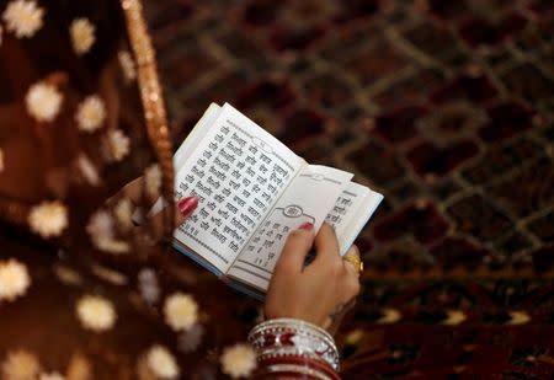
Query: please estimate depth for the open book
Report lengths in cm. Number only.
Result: 91.7
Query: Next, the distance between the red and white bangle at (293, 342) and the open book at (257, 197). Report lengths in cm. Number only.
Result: 15.8
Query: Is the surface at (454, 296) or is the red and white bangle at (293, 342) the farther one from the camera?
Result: surface at (454, 296)
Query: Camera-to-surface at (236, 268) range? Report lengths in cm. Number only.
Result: 88.9
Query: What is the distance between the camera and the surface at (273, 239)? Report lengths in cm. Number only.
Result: 89.6
